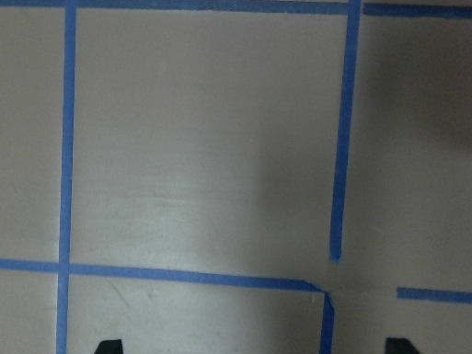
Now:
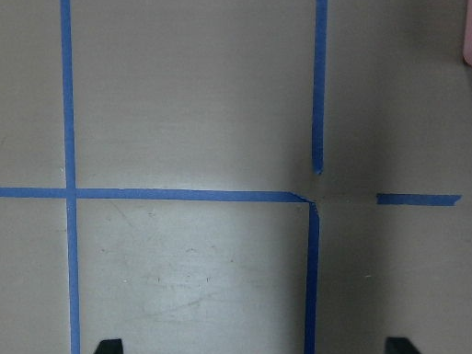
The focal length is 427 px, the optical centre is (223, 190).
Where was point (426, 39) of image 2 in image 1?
[457, 128]
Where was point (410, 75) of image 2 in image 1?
[438, 166]
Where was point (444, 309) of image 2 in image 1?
out of view
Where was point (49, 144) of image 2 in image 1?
[42, 214]
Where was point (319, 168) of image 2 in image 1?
[337, 257]
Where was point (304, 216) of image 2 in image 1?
[317, 306]
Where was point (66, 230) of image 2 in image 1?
[56, 307]
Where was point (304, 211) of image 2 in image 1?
[318, 301]
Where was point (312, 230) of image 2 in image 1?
[325, 322]
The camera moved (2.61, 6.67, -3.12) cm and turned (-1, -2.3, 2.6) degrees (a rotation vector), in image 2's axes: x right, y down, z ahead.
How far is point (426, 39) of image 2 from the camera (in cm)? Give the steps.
Same point in image 1: (457, 128)
Lens distortion: small
Corrected for the turn = (457, 128) rotated by (1, 2.3, -2.6) degrees = (477, 108)
Disparity in y = 108 - 39 = 69 px
Pixels from centre = 108 - 190 = -82 px
Depth = (focal length × move down - pixels from centre × move ahead) / disparity = (427 × 6.67 - (-82) × (-3.12)) / 69 = (2848.09 - 255.84) / 69 = 2592.25 / 69 = 37.6 cm
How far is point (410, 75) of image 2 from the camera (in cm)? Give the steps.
Same point in image 1: (438, 166)
Lens distortion: small
Corrected for the turn = (438, 166) rotated by (1, 2.3, -2.6) degrees = (459, 148)
Disparity in y = 148 - 75 = 73 px
Pixels from centre = 148 - 190 = -42 px
Depth = (focal length × move down - pixels from centre × move ahead) / disparity = (427 × 6.67 - (-42) × (-3.12)) / 73 = (2848.09 - 131.04) / 73 = 2717.05 / 73 = 37.2 cm
